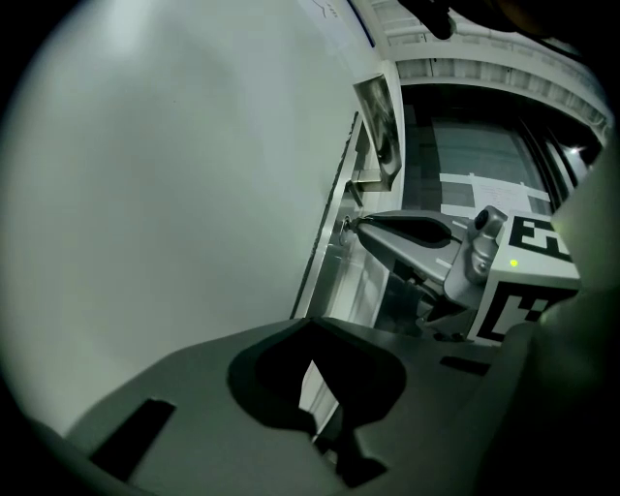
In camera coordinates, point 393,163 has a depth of 5.1 inches.
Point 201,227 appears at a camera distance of 2.8 inches.
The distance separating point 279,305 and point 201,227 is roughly 3.8 inches.
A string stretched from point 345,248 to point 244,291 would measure 5.2 inches.
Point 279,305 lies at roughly 5.1 inches from the camera.
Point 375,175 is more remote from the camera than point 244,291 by 2.5 inches.
